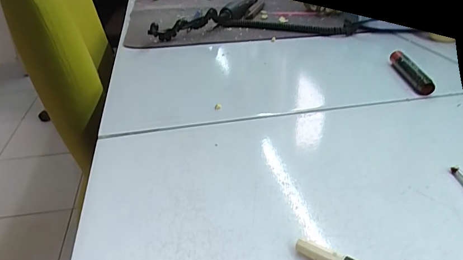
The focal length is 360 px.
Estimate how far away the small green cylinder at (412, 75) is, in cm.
37.2
